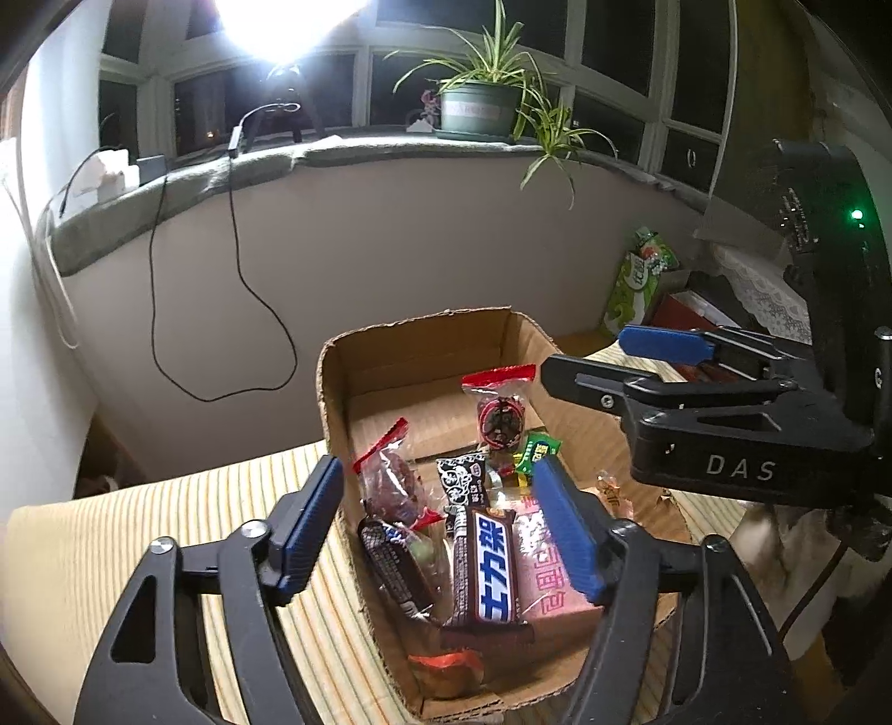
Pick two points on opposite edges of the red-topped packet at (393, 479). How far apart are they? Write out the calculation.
True size ≈ 3.4 cm
Opposite edges: (362, 491), (415, 471)
Apparent size = sqrt((415 - 362)^2 + (491 - 471)^2) = 57 px
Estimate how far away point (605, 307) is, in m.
0.823
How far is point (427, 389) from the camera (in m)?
0.297
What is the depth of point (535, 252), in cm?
61.7
